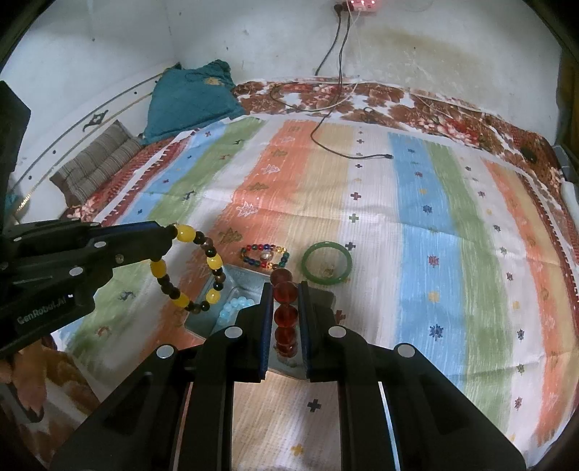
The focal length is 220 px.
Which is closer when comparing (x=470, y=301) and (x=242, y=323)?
(x=242, y=323)

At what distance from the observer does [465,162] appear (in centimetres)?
46.3

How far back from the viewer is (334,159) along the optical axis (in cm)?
47.9

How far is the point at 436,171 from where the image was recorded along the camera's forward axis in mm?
433

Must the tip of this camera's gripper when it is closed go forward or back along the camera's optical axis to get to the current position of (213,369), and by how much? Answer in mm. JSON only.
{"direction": "back", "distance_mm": 71}

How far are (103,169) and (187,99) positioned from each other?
422 mm

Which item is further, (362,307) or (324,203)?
(324,203)

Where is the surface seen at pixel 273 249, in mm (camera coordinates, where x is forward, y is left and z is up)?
(336, 23, -19)

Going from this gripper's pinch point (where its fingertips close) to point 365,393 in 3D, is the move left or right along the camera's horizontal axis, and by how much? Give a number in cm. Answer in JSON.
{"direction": "right", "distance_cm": 2.0}

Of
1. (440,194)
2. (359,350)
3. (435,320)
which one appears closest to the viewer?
(359,350)

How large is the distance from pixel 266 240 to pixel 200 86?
32.38 inches

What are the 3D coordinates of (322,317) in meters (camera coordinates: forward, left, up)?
(0.091, -0.015, -0.034)

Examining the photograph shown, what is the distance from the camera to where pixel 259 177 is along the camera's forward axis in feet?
1.49

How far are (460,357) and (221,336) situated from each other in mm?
301

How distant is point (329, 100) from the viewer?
2.313 feet

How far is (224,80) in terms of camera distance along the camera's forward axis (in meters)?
0.85

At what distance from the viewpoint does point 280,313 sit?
11.3 centimetres

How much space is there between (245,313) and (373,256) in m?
0.26

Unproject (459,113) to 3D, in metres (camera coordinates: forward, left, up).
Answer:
(0.582, -0.678, 0.489)

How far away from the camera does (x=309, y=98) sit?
2.390ft

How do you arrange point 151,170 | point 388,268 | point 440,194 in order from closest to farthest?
point 388,268 → point 440,194 → point 151,170

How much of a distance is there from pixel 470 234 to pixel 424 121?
518mm

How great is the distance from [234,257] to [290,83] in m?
0.87

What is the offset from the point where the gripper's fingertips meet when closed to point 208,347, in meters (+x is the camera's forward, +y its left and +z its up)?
(-0.062, 0.029, -0.002)

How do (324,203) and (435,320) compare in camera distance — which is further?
(324,203)

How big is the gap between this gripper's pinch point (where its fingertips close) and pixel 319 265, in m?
0.19

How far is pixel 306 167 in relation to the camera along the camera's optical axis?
1.526 feet
